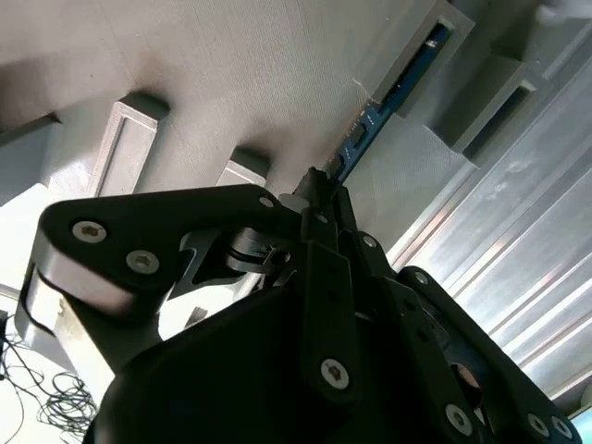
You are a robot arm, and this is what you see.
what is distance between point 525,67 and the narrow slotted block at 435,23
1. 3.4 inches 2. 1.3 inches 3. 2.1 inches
2

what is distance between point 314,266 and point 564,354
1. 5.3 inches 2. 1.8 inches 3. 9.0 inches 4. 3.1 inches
3

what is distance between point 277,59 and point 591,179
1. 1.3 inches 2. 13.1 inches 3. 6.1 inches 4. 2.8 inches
3

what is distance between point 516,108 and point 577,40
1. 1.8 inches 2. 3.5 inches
1

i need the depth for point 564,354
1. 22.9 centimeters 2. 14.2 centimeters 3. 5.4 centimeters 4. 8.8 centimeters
1

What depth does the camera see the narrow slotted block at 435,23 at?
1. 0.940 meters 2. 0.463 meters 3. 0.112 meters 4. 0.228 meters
3

